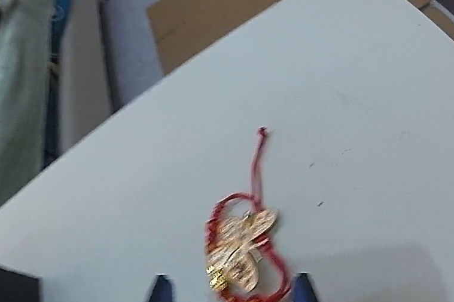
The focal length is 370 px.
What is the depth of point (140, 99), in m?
0.269
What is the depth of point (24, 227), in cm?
28.5
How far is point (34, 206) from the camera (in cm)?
28.8
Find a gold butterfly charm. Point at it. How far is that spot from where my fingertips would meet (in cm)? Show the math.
Where the fingertips would meet: at (233, 293), depth: about 12.9 cm
Gold butterfly charm: at (230, 262), depth: about 17.6 cm
Forward = object depth - fingertip depth = 17.6 - 12.9 = 4.7 cm
Right of the fingertips: about -0.1 cm
Down from the fingertips: about -0.2 cm
Straight-line distance = sqrt(forward^2 + right^2 + down^2) = sqrt(4.7^2 + (-0.1)^2 + (-0.2)^2) = 4.7 cm
